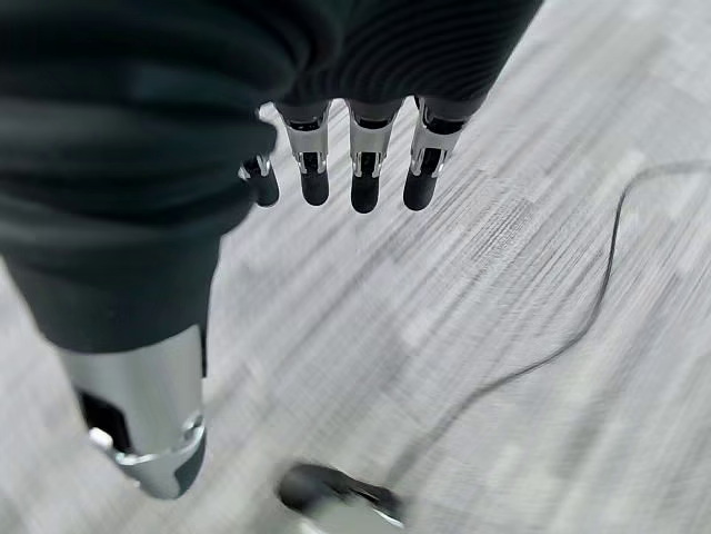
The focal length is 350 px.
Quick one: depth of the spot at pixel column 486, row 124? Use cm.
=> Around 69.8 cm.
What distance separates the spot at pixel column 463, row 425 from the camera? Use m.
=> The spot at pixel column 463, row 425 sits about 0.548 m away.
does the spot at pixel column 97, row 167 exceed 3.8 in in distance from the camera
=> No.
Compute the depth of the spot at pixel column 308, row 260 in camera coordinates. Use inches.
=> It's about 25.4 in away.
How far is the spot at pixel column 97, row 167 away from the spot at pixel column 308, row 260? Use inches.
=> ~23.5 in
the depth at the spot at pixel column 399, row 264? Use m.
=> Looks like 0.625 m.
